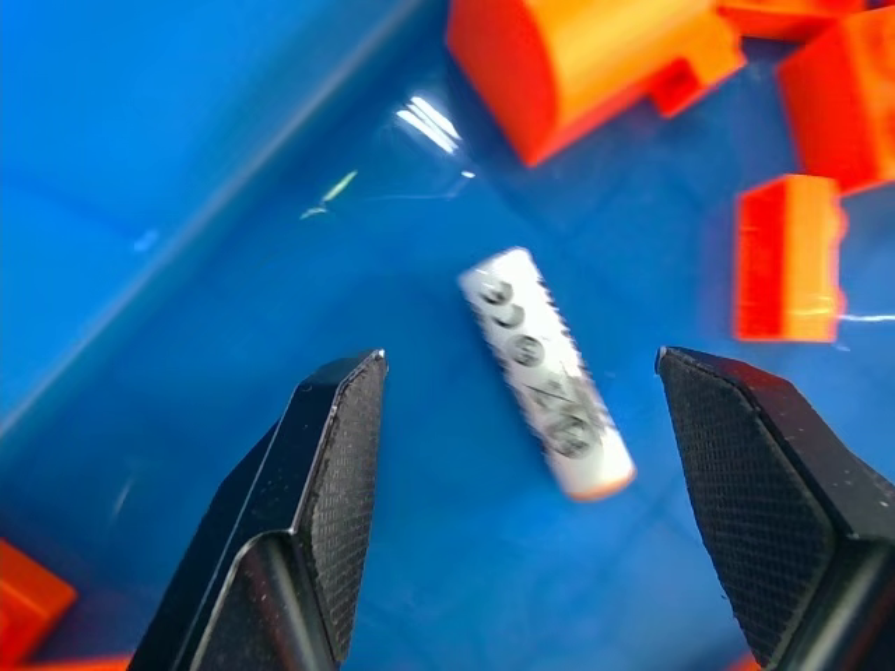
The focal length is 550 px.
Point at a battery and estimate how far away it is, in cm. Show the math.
Location: (505, 290)
Endpoints: (489, 259), (607, 495)
Apparent size = √((607 − 489)² + (495 − 259)²) = 264 px
Physical size ≈ 5.7 cm
Depth = focal length × physical size / apparent size = 550 × 5.7 / 264 = 11.9 cm
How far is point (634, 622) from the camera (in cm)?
12.9
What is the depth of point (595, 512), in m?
0.126
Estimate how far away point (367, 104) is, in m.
0.110
